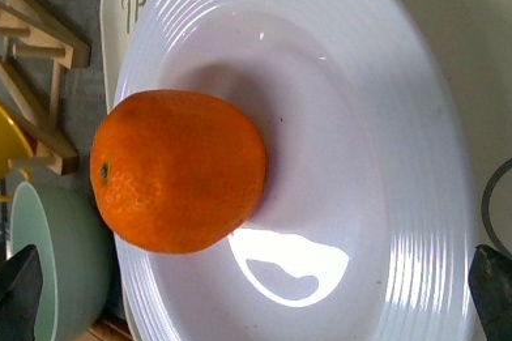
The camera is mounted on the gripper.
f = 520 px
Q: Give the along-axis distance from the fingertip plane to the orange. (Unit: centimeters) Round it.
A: 9 centimetres
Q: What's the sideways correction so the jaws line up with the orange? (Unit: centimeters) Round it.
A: 2 centimetres to the left
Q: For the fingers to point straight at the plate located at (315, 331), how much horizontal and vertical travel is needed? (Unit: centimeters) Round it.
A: 4 centimetres to the right, 10 centimetres down
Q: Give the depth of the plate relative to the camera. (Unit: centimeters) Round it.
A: 21 centimetres
